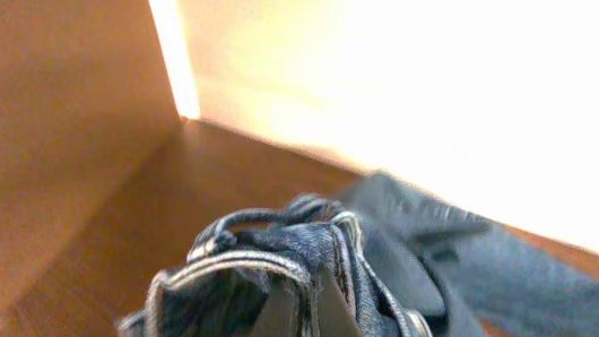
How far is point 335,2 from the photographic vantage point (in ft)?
1.465

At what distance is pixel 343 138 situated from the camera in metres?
0.608

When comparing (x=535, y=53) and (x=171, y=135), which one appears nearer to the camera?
(x=535, y=53)

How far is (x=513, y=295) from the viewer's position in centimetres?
49.0

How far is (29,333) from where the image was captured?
475mm

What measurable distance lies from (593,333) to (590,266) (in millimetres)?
126

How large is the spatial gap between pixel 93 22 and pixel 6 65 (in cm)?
11.7

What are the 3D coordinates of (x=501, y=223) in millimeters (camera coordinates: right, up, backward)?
(333, -90, -596)

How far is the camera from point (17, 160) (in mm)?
429

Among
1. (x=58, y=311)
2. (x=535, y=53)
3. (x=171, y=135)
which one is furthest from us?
(x=171, y=135)

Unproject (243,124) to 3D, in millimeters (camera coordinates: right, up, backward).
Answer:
(-104, 82, -691)

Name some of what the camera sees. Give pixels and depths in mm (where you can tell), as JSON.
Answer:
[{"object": "bunched denim waistband", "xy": [285, 240]}, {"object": "brown panel", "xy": [49, 100], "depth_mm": 440}]

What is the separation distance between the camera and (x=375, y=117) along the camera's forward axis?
548 millimetres

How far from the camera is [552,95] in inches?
16.36

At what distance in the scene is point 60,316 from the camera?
1.603 ft

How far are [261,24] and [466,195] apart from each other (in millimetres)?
413

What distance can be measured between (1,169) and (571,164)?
692 millimetres

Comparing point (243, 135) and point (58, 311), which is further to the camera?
point (243, 135)
